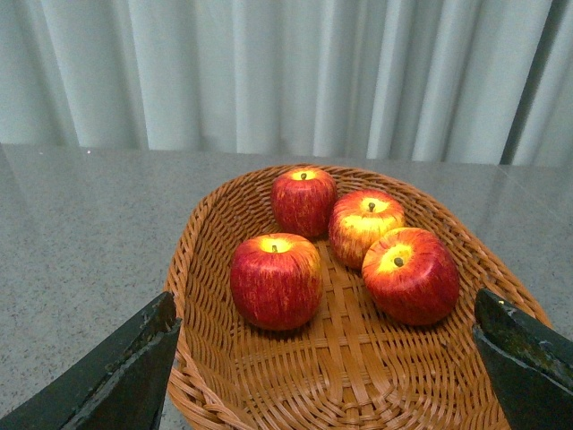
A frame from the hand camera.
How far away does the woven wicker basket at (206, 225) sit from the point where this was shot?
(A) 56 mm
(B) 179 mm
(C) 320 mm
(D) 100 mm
(C)
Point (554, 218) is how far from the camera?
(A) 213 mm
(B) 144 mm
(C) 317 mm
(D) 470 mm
(D)
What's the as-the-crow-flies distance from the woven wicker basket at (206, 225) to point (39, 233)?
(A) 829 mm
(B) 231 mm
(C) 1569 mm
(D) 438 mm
(B)
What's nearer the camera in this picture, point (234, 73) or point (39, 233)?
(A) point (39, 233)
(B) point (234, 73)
(A)
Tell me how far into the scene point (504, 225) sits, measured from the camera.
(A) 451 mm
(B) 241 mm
(A)
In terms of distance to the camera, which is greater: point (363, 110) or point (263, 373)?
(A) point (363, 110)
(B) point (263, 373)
(A)
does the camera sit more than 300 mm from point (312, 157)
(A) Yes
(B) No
(A)
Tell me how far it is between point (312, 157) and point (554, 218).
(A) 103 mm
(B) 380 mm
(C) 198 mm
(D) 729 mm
(B)
